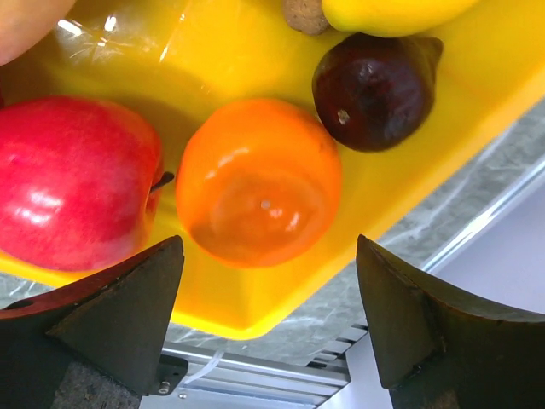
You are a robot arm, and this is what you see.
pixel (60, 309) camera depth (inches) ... 2.8
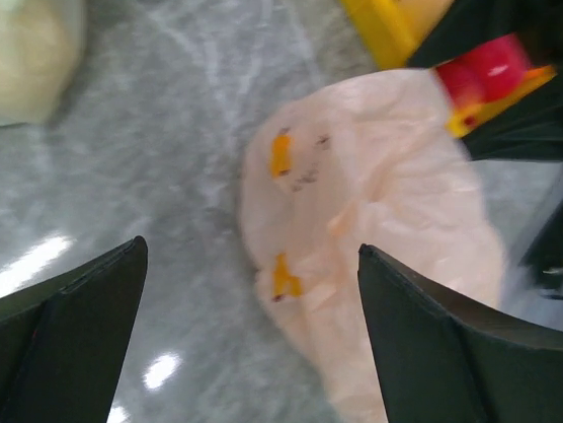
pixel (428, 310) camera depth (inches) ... 3.5
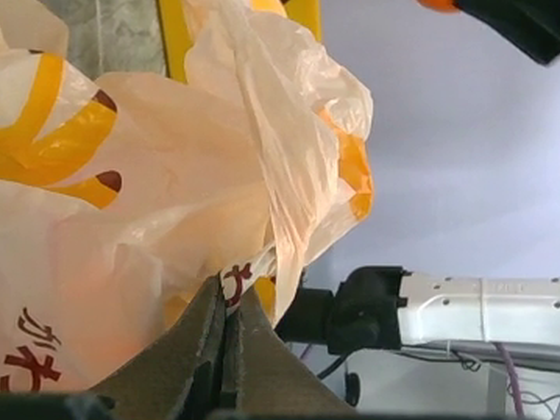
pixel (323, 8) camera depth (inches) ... 31.6
